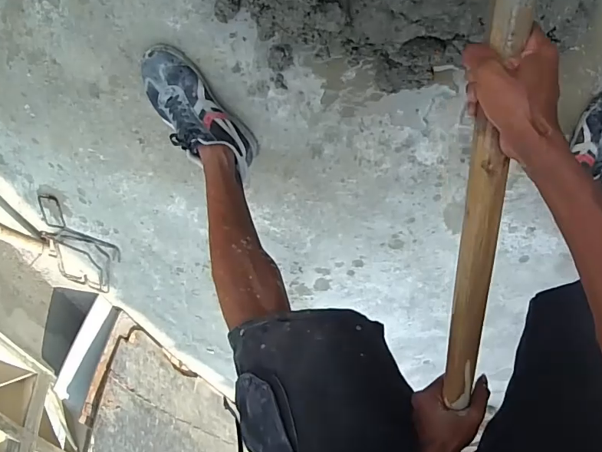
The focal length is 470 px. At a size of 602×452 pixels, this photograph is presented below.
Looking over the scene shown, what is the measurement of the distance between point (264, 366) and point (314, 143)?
1.443 ft

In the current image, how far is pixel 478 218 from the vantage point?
0.407m

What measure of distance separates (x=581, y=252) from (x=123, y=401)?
3.978 feet

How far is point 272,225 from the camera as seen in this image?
1.000 m

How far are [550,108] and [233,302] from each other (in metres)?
0.472

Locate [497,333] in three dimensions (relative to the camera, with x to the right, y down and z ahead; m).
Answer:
(0.574, 0.332, 1.302)

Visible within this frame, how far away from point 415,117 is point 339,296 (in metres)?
0.533

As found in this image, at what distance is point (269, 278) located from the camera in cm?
66.0

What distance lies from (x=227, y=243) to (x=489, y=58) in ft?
1.482

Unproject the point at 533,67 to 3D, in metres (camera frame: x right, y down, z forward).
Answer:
(0.175, -0.122, 0.316)

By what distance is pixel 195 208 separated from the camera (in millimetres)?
989

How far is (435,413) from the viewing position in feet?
1.622

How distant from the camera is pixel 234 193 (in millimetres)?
754

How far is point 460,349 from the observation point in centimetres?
47.1

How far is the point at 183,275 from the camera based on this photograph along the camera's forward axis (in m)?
1.145

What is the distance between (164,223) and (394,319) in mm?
660

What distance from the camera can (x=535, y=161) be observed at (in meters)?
0.322

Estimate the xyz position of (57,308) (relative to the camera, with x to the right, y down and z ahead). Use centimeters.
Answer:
(-71.7, 24.3, 122.5)
